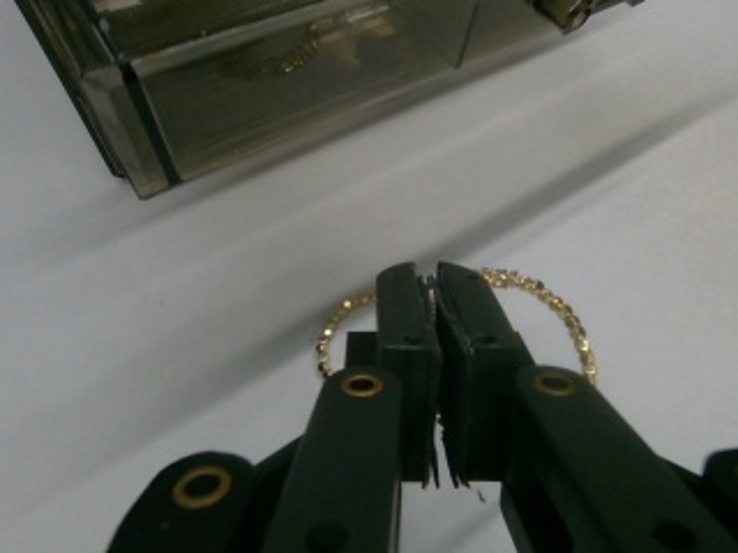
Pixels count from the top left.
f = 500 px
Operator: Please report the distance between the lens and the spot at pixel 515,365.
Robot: Roughly 7.7 cm from the viewpoint.
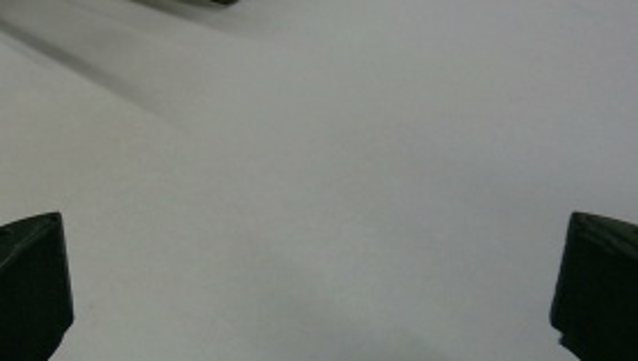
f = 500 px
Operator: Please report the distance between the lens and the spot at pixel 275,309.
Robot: Roughly 15.3 cm from the viewpoint.
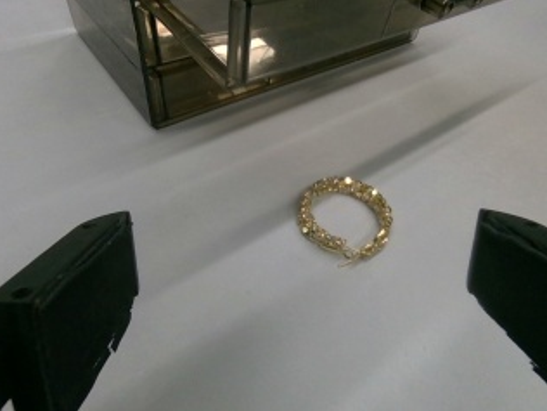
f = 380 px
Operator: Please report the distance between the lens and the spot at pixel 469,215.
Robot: Roughly 19.6 cm from the viewpoint.
